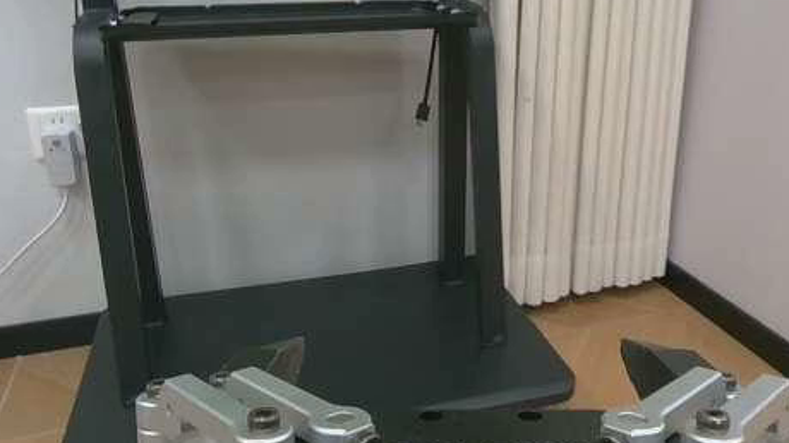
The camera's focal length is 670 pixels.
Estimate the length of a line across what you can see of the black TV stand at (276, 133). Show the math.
Physical size ~ 55.4 cm
Edge pixels: (84, 137), (497, 129)
Size in pixels = sqrt((497 - 84)**2 + (137 - 129)**2) = 413 px
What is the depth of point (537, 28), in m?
1.115
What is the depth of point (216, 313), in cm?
114.0
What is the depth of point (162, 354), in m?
1.024
